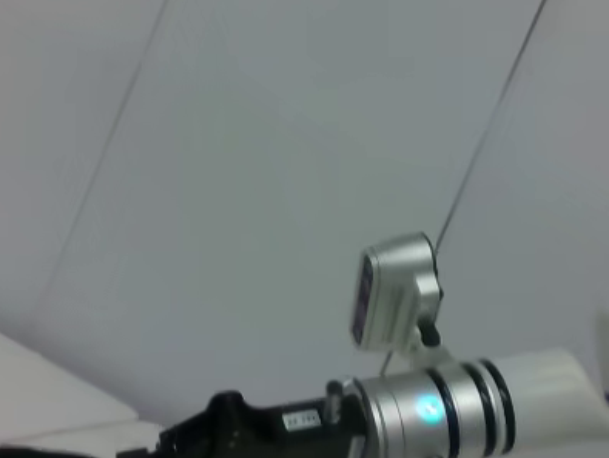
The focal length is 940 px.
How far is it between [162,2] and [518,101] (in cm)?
38.0

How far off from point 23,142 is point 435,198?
1.477 feet

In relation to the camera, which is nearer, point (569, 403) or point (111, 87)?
point (569, 403)

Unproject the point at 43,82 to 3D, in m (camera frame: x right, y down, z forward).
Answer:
(-0.285, -0.161, 1.014)

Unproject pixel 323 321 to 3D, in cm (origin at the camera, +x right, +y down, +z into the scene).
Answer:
(1.8, 9.1, 92.2)

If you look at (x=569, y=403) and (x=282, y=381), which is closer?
(x=569, y=403)

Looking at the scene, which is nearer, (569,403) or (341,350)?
(569,403)

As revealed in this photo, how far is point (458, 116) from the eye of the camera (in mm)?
912

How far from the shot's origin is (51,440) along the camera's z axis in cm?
75.0

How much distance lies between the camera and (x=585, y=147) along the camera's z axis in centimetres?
88.5

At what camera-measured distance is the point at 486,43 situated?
0.913 meters

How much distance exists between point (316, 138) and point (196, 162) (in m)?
0.129

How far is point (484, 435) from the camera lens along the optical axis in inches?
21.51

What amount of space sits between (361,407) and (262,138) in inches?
18.24

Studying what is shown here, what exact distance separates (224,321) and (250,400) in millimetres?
83

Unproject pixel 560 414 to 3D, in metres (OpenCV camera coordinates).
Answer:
(0.146, 0.106, 0.556)

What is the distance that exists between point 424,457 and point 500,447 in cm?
4.5

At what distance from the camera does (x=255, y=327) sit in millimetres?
940

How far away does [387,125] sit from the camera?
0.927 m

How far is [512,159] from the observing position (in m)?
0.897

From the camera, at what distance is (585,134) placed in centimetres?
88.6
